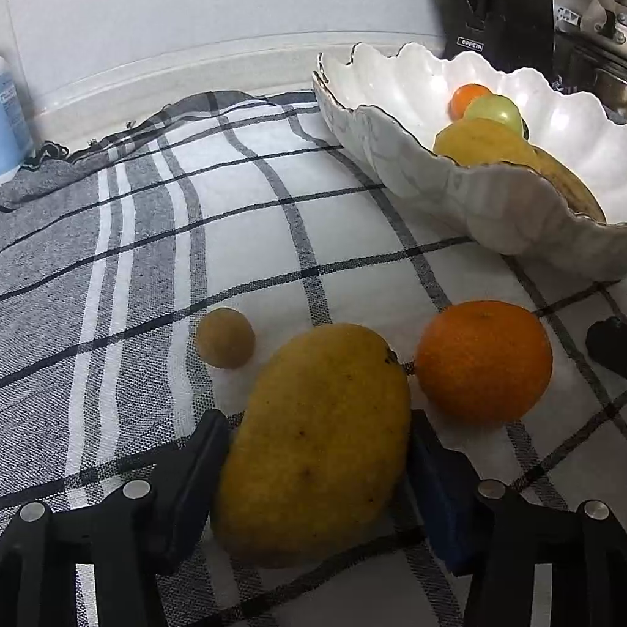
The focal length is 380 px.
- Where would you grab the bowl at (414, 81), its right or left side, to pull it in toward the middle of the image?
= left
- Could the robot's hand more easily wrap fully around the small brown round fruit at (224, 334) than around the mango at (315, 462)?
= yes
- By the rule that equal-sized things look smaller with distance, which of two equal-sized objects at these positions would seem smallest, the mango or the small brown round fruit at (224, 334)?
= the small brown round fruit
